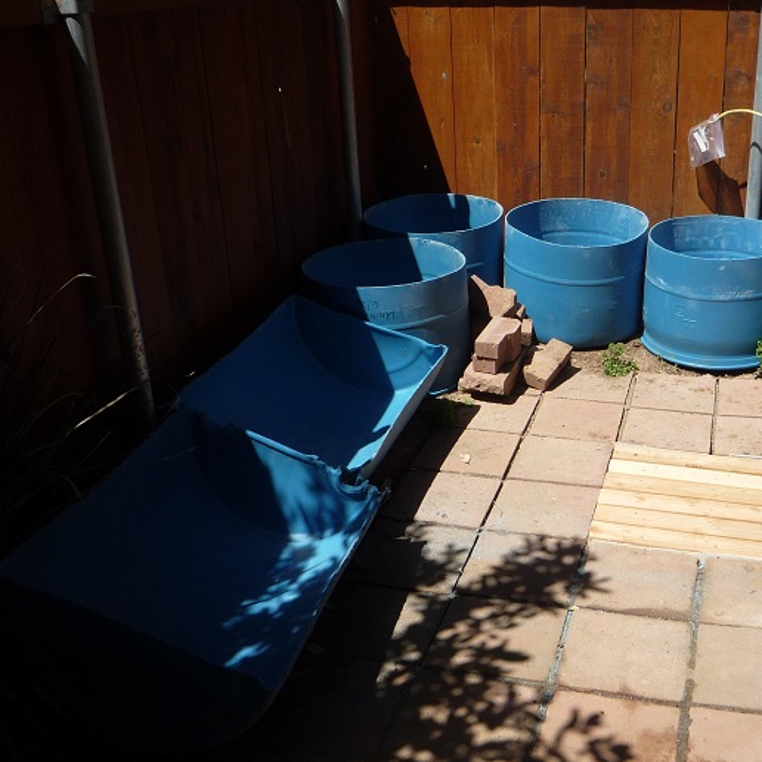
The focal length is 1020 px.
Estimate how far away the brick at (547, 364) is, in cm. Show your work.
Edges: (563, 341), (530, 388)
Real span: about 21.5 cm
Apparent span = sqrt((563 - 530)^2 + (388 - 341)^2) = 57 px
Depth = focal length * real span / apparent span = 1020 * 21.5 / 57 = 384.7 cm
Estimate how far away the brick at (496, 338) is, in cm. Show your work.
Edges: (500, 316), (500, 365)
Real span: about 18.8 cm
Apparent span = 365 - 316 = 49 px
Depth = focal length * real span / apparent span = 1020 * 18.8 / 49 = 391.3 cm
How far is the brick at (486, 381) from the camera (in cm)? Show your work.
Edges: (460, 378), (518, 379)
Real span: about 21.6 cm
Apparent span = sqrt((518 - 460)^2 + (379 - 378)^2) = 58 px
Depth = focal length * real span / apparent span = 1020 * 21.6 / 58 = 379.9 cm
